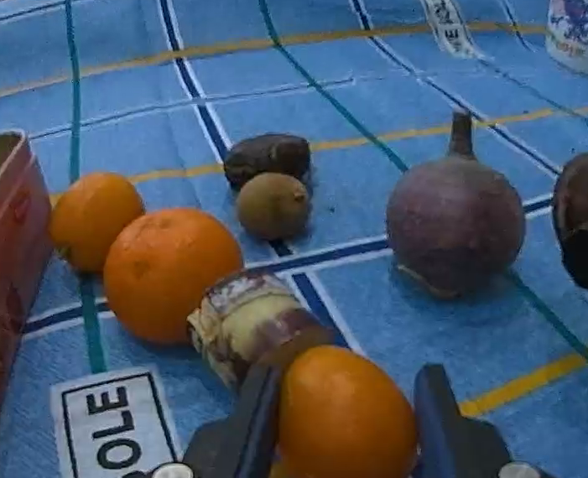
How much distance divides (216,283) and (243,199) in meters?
0.063

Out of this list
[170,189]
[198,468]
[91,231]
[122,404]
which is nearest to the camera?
[198,468]

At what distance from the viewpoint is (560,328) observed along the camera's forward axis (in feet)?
0.548

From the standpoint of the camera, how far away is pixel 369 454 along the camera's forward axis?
0.106 m

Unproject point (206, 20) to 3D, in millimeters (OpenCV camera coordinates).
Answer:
(-71, -171, 374)

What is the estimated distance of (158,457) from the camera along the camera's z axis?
0.133 m

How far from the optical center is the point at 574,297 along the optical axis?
0.179 metres

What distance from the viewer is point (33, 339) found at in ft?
0.547

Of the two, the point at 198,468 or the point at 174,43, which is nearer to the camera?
the point at 198,468

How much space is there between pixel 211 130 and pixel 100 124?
7.4 centimetres

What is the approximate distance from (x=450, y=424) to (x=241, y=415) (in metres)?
0.041

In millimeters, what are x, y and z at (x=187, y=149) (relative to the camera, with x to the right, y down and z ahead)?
(-57, -47, 265)

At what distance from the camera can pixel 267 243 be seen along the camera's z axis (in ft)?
0.675

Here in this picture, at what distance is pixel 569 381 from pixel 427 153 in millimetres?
147

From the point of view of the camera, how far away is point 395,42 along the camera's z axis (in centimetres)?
39.3

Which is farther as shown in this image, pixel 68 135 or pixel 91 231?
pixel 68 135

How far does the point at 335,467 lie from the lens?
10.6 cm
